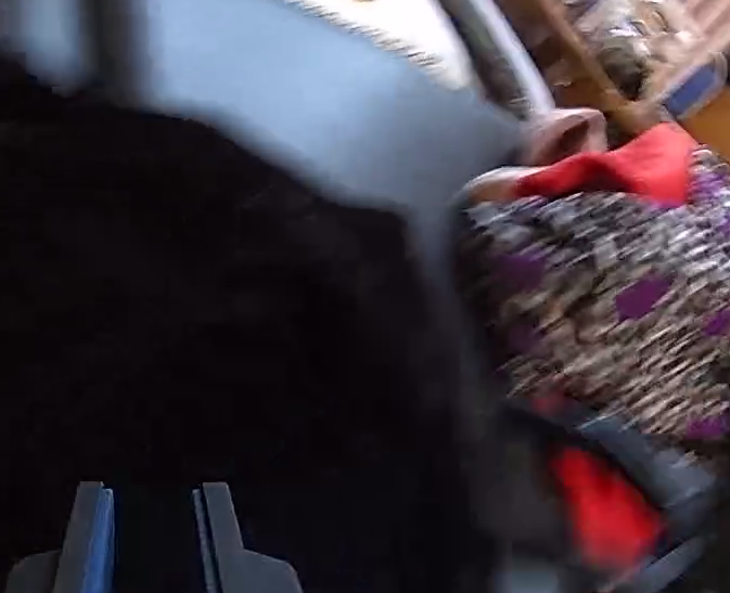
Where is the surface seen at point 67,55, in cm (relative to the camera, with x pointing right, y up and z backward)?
(-13.8, 12.1, -28.8)

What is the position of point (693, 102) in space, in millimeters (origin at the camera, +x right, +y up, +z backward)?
(1122, 610, -1940)

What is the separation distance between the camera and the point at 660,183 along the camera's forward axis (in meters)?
0.446

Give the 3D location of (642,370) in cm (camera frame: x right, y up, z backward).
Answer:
(18.5, -4.4, -40.9)

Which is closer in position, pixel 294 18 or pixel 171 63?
pixel 171 63

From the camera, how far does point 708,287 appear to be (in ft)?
1.350

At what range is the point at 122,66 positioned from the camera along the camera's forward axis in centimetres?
30.9

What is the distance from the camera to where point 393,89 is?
0.509 meters

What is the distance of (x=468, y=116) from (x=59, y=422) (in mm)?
493

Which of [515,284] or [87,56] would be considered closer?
[87,56]

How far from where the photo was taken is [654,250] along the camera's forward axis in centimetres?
40.7

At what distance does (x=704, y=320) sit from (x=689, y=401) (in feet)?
0.177

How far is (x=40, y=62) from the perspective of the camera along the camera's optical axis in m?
0.271

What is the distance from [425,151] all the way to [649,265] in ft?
0.599

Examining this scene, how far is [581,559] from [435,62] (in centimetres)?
67.9

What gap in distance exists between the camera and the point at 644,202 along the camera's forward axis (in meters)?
0.425

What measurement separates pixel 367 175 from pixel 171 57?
0.137 meters

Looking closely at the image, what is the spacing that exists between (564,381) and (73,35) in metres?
0.343

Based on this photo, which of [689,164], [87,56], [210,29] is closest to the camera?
[87,56]

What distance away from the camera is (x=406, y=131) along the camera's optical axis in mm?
483

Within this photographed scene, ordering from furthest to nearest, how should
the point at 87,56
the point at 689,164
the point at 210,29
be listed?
the point at 689,164, the point at 210,29, the point at 87,56

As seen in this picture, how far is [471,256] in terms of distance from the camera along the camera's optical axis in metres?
0.446
